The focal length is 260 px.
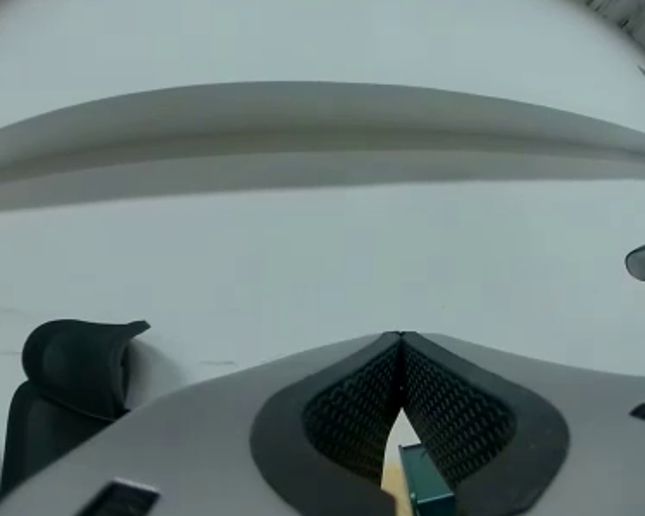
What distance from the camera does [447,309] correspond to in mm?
527

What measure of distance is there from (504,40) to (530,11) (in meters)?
0.548

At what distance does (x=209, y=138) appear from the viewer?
0.605m

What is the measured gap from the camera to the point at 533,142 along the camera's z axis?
0.620 m

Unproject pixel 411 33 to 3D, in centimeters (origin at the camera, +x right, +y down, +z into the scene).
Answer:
(19.6, -57.6, 48.6)

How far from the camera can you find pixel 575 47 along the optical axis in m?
0.556

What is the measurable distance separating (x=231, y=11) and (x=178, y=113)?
29.6 cm

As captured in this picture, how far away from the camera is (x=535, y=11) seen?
1.967 ft

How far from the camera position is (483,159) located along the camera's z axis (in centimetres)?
60.2

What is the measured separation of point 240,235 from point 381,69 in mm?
465

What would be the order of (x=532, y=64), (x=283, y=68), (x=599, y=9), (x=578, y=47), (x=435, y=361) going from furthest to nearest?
(x=599, y=9), (x=578, y=47), (x=532, y=64), (x=283, y=68), (x=435, y=361)

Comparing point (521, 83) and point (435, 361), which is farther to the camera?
point (521, 83)

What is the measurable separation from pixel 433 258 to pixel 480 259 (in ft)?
0.406

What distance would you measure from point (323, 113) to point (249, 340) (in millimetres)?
506

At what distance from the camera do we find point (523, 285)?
20.89 inches

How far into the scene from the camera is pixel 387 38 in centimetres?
47.7

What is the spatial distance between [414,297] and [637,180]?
4.306ft

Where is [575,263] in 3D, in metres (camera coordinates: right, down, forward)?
(0.720, 0.055, 0.538)

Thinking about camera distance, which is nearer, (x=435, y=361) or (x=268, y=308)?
(x=435, y=361)

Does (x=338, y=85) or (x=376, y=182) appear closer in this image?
(x=338, y=85)

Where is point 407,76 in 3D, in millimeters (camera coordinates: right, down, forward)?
(166, -390, 451)

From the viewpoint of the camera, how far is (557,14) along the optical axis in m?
0.628

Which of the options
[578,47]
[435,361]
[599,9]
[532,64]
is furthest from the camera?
[599,9]
